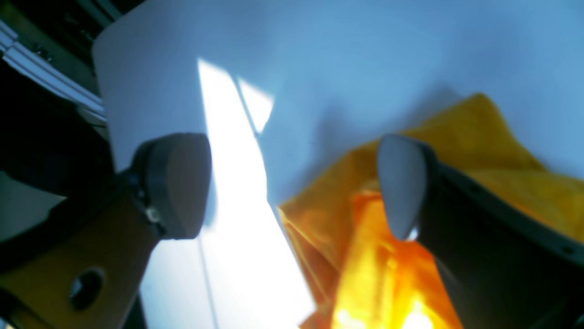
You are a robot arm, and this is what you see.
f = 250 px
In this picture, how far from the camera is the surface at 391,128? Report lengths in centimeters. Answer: Close to 28.1 cm.
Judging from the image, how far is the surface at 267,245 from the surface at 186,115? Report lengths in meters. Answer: Somewhere around 0.212 m.
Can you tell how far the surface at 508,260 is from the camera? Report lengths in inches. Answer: I'd estimate 2.0 in.
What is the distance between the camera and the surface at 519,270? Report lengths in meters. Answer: Maybe 0.050 m.
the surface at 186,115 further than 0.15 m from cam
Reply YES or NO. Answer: YES
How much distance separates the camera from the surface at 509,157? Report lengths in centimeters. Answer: Its depth is about 23.2 cm.
